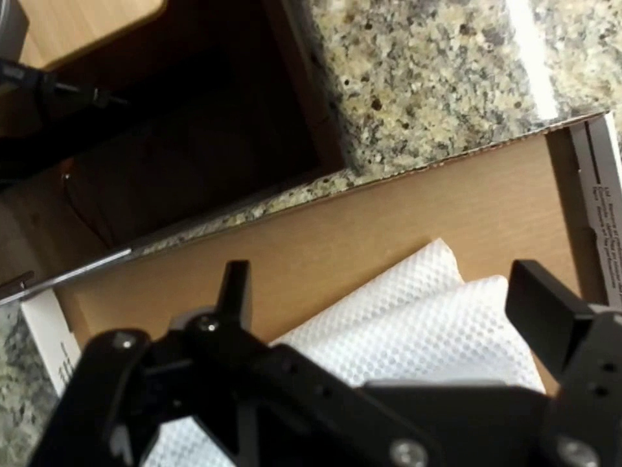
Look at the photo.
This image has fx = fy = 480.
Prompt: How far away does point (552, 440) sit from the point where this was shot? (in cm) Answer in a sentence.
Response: The estimated depth of point (552, 440) from the camera is 7 cm.

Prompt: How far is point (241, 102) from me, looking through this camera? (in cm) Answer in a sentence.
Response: In this image, the depth of point (241, 102) is roughly 115 cm.

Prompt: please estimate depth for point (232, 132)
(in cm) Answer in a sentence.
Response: The z-distance from the camera to point (232, 132) is 116 cm.

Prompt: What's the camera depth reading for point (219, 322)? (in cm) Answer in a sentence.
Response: Along the camera's viewing axis, point (219, 322) is 12 cm out.

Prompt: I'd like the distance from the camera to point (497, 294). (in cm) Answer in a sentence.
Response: Point (497, 294) appears at a camera distance of 31 cm.

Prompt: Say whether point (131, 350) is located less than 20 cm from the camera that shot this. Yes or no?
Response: Yes

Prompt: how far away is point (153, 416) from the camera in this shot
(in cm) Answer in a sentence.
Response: In camera coordinates, point (153, 416) has a depth of 11 cm.

